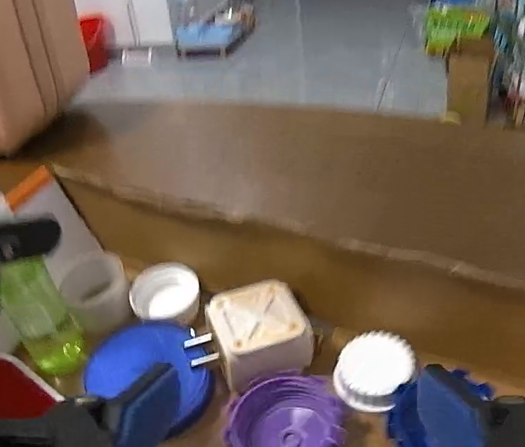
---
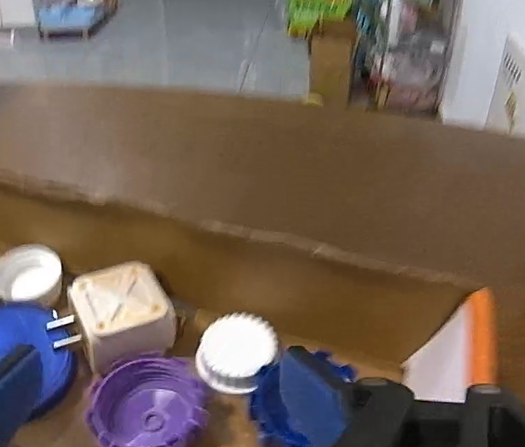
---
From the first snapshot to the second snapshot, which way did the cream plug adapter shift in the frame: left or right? left
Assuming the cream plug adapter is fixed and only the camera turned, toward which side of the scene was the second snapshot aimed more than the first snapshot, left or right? right
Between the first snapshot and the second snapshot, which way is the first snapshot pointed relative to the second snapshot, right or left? left
